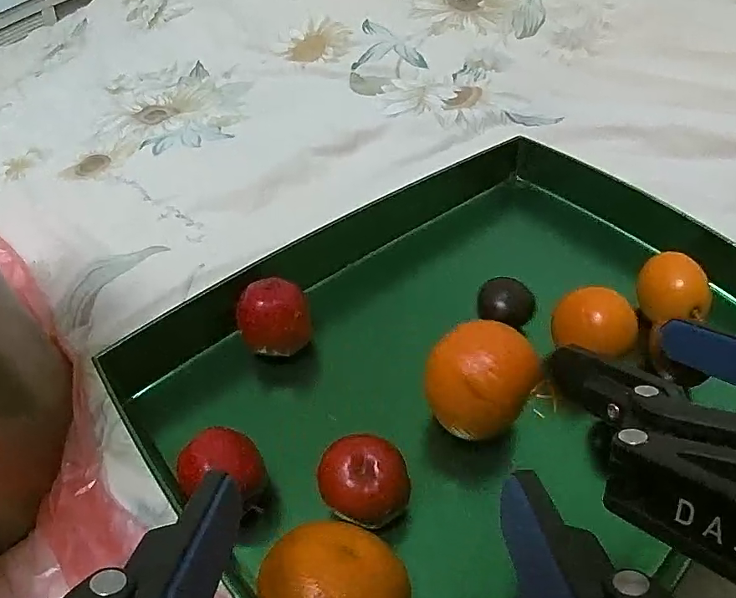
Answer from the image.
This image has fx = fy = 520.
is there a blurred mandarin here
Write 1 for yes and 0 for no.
1

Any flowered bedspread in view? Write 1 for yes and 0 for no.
1

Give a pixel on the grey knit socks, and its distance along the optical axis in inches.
Not in frame.

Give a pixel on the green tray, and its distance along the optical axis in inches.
(431, 186), 11.6 inches

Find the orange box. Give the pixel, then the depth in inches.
Not in the image.

